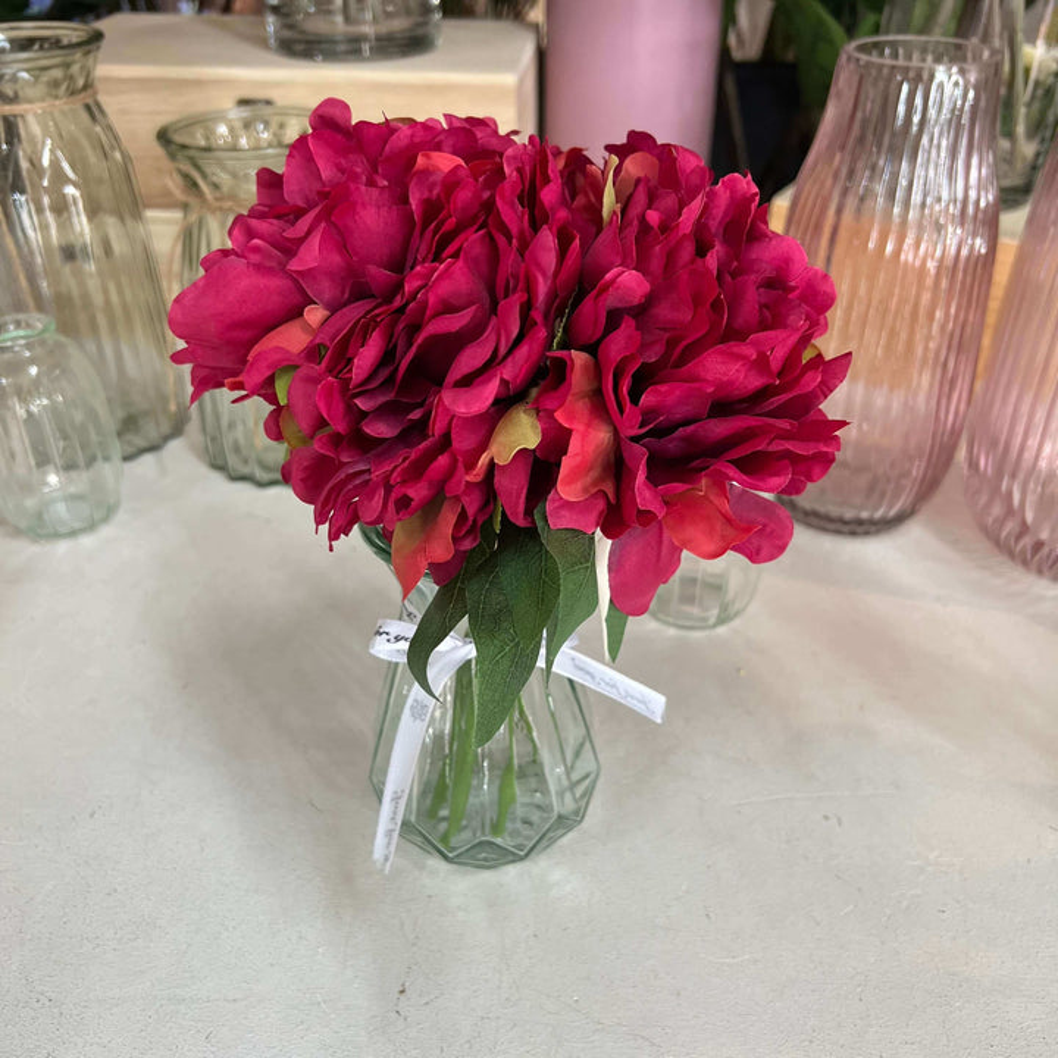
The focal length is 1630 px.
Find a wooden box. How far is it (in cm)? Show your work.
Position in the image: (249, 69)
Opposite edges: (99, 84), (537, 72)
Size in the image = √((537 − 99)² + (84 − 72)²) = 438 px
Physical size ≈ 28.4 cm
Depth = focal length × physical size ÷ size in the image = 1630 × 28.4 ÷ 438 = 105.7 cm
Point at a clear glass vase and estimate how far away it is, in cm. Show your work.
Position in the image: (902, 262)
Opposite edges: (880, 526), (916, 37)
Size in the image = √((916 − 880)² + (526 − 37)²) = 490 px
Physical size ≈ 25.5 cm
Depth = focal length × physical size ÷ size in the image = 1630 × 25.5 ÷ 490 = 84.8 cm
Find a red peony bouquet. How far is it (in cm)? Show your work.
Position in the image: (523, 371)
Opposite edges: (206, 259), (823, 470)
Size in the image = √((823 − 206)² + (470 − 259)²) = 652 px
Physical size ≈ 23.7 cm
Depth = focal length × physical size ÷ size in the image = 1630 × 23.7 ÷ 652 = 59.2 cm
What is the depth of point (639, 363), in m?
0.582
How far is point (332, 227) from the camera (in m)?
0.585
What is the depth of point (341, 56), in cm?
105.1
